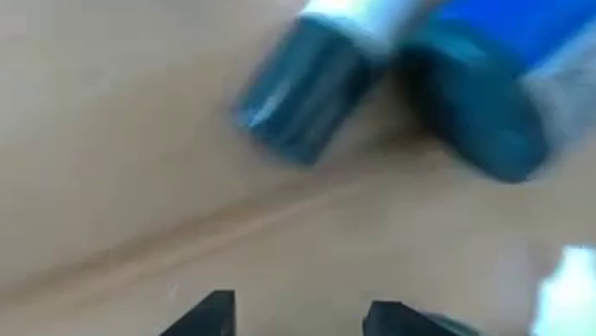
I need to know: is the spot at pixel <146, 40> nearer the camera than the spot at pixel <569, 168> is? Yes or no?
Answer:
Yes
Give me the depth of the spot at pixel <353, 251>. Report lengths in cm.
Answer:
13.0 centimetres
What distance separates the spot at pixel <324, 157> from the spot at pixel <66, 232> (cm)?
Answer:
5.8 centimetres
Is the spot at pixel <66, 232> in excess of 6 centimetres from the lens? Yes or no?
Answer:
Yes
What distance separates the spot at pixel <324, 157> from the camera (cm)?
Answer:
12.7 centimetres
Measure the spot at pixel <353, 251> to the spot at pixel <569, 168>, straight line. Report lengths in cm.
Answer:
5.9 centimetres
Report the point-to-point distance between the spot at pixel <146, 40> and the spot at pixel <46, 86>. Report lengths in cm.
Answer:
2.2 centimetres
